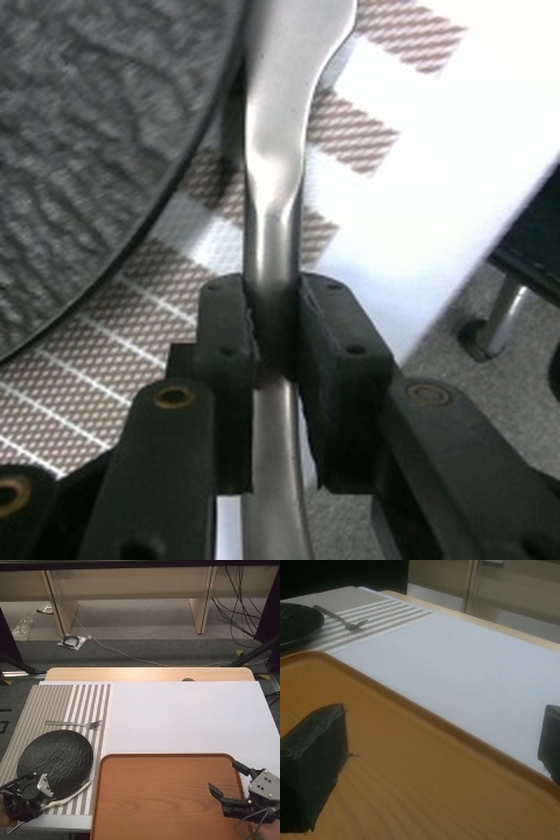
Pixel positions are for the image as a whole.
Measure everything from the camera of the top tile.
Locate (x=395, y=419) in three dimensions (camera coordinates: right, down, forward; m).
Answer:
(0.015, 0.019, 0.070)

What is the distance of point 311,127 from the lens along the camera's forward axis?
0.10 meters

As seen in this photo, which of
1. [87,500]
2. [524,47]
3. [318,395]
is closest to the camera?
[87,500]

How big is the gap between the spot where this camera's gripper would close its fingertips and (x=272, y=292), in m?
0.02

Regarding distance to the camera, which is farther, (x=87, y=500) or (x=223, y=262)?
(x=223, y=262)

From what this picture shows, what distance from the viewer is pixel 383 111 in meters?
0.10

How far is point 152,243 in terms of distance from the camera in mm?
110

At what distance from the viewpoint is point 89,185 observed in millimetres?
89

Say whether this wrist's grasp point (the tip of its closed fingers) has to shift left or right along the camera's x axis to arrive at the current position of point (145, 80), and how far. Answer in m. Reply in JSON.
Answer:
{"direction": "left", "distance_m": 0.021}

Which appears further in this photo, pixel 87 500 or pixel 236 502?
pixel 236 502

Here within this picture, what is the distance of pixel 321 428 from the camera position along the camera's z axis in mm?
81

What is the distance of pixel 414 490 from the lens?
63 millimetres

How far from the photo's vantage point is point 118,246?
88mm

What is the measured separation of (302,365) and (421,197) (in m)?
0.04

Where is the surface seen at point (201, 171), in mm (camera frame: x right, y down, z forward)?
(-17, -23, 107)

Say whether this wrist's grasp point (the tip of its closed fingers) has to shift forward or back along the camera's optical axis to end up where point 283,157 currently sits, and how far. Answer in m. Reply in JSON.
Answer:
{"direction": "back", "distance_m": 0.028}

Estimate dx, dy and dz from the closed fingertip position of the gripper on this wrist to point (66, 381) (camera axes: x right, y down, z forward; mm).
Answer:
(-48, 16, 1)

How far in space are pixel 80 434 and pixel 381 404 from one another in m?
0.08

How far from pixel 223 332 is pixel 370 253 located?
45 millimetres

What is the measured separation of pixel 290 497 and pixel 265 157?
62mm

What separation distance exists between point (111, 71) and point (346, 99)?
0.05m

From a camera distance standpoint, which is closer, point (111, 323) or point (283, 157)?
point (283, 157)

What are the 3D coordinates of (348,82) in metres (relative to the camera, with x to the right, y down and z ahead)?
(0.014, -0.040, 0.105)

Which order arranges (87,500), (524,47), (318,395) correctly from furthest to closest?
(524,47)
(318,395)
(87,500)

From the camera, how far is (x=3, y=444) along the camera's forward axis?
0.384ft

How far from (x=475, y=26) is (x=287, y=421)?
0.277ft

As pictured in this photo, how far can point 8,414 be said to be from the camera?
116 millimetres
